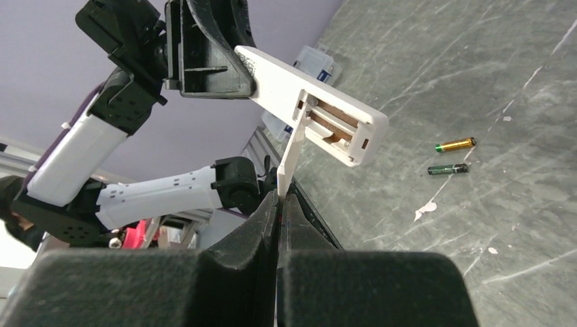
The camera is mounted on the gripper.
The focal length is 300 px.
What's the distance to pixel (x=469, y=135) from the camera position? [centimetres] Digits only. 34.5
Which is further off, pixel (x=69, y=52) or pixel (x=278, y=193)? pixel (x=69, y=52)
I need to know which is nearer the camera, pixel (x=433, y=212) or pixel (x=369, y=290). pixel (x=369, y=290)
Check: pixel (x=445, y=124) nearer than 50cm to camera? yep
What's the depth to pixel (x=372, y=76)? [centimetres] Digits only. 51.9
